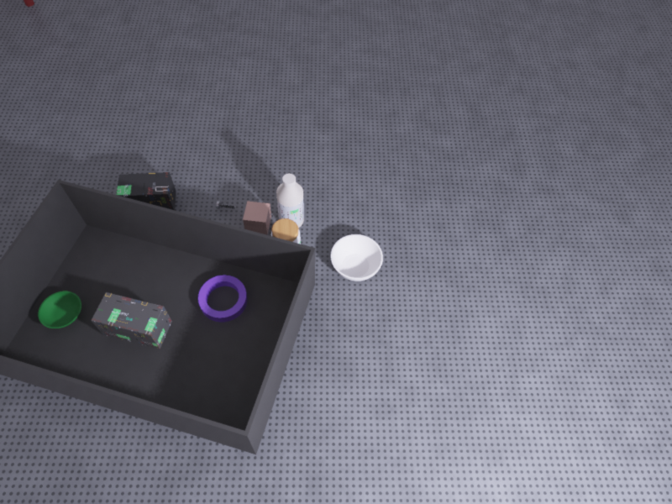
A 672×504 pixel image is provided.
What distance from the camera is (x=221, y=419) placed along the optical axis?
1090 mm

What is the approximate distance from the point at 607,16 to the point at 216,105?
54.92 inches

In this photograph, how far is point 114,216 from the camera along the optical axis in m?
1.238

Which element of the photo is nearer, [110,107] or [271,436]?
[271,436]

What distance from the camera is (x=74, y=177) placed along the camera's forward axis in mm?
1398

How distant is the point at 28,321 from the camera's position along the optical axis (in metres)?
1.183

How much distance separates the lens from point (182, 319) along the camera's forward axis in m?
1.200

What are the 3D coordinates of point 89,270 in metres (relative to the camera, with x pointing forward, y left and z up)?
(1.256, 0.584, -0.043)

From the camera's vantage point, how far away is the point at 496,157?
1.495 meters

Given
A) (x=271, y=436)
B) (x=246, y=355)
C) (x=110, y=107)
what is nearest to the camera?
(x=271, y=436)

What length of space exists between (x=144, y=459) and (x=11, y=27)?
1.461m

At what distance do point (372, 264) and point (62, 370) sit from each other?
2.377 ft

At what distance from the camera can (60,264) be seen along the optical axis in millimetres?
1256

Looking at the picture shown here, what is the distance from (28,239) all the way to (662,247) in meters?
1.511

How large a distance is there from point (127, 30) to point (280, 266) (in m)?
1.050

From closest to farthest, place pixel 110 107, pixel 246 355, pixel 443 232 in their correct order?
pixel 246 355, pixel 443 232, pixel 110 107

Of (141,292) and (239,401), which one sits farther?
(141,292)

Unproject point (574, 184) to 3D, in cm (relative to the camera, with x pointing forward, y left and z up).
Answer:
(145.6, -65.7, 18.6)

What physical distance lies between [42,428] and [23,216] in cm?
55.1

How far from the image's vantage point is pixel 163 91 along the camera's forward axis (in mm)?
1577

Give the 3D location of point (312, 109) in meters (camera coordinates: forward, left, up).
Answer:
(1.563, 0.068, 0.420)

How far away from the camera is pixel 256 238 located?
3.732ft

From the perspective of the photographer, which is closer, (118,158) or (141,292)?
(141,292)
